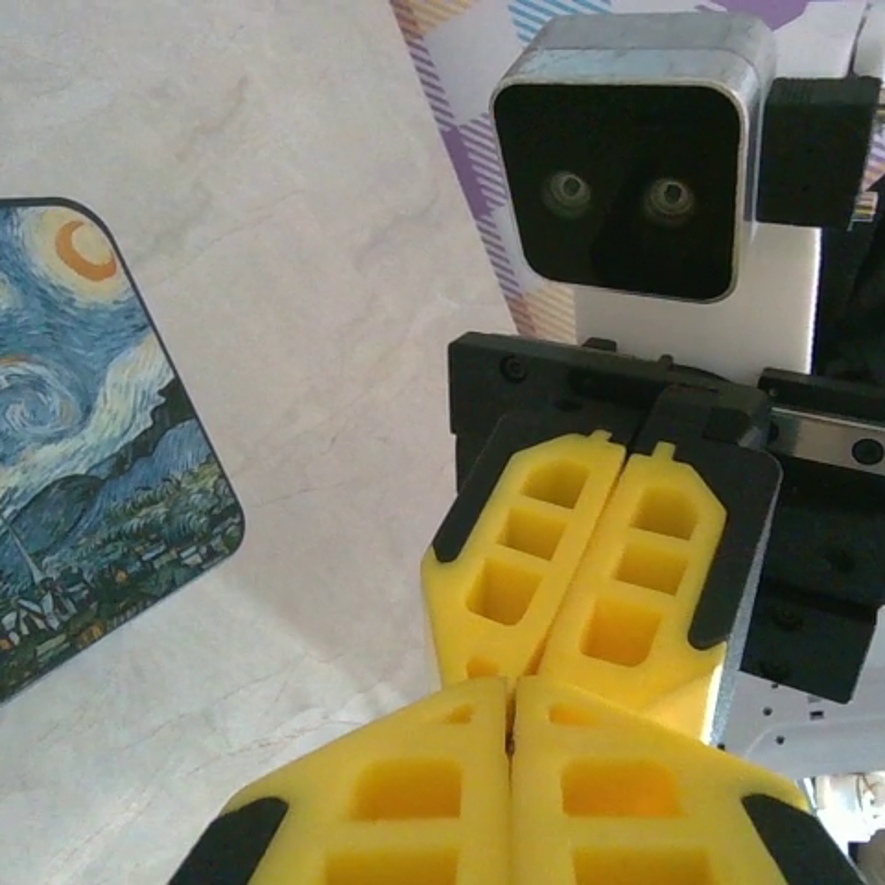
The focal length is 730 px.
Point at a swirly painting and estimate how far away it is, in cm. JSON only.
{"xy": [80, 496], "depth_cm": 20.9}
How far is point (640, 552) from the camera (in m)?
0.12
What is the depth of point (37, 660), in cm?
18.9
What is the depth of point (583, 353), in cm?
15.6
